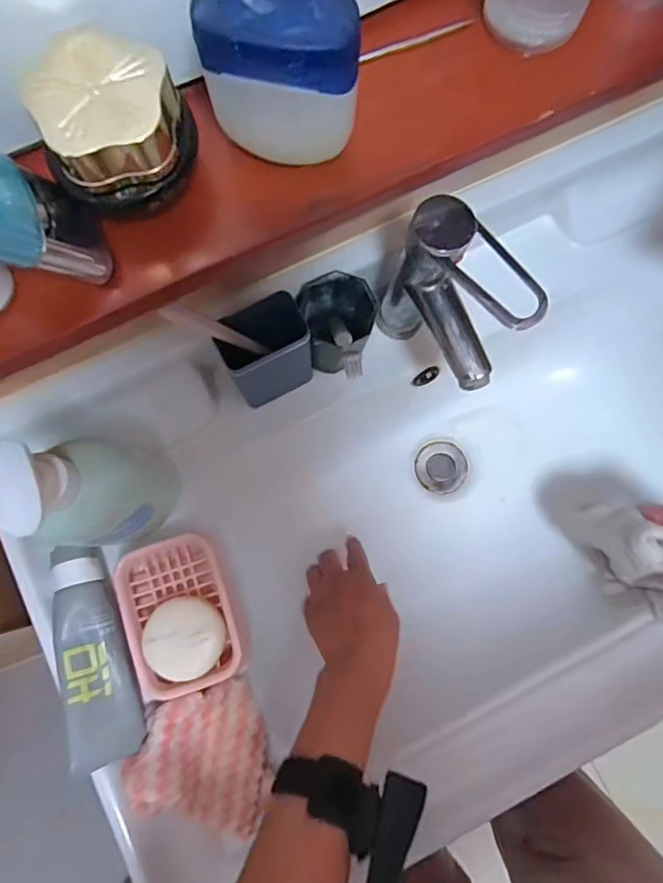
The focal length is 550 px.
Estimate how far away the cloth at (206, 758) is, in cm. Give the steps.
Edge pixels: (242, 674), (242, 840)
Actual size: about 13.1 cm
Size in pixels = 840 - 674 = 166 px
Distance = focal length * actual size / size in pixels = 550 * 13.1 / 166 = 43.4 cm
